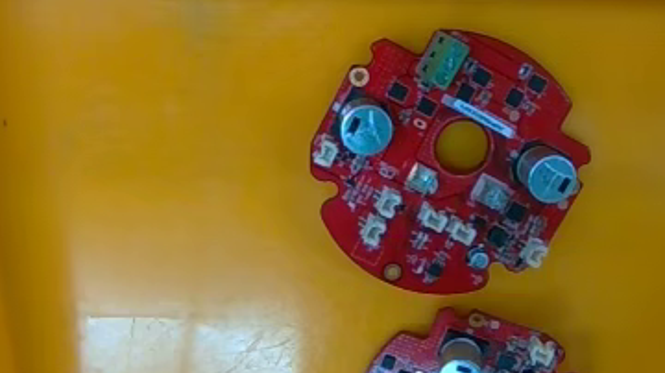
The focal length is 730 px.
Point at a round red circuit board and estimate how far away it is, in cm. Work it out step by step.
Pixel: (392, 202)
Edge pixels: (386, 280), (507, 45)
Apparent size = √((507 − 386)² + (280 − 45)²) = 264 px
True size ≈ 9.0 cm
Distance = focal length × true size ÷ apparent size = 730 × 9.0 ÷ 264 = 24.9 cm
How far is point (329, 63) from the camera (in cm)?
23.9
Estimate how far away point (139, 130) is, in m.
0.244
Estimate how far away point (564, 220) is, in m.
0.267
